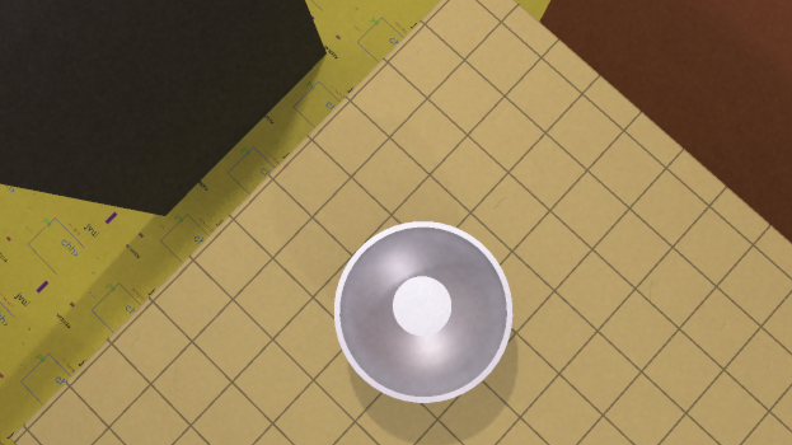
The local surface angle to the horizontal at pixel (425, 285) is 0°.
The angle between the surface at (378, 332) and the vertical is 53°.
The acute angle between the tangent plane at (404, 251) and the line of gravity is 48°.
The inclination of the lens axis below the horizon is 85°.
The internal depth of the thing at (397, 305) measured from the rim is 4.1 centimeters.
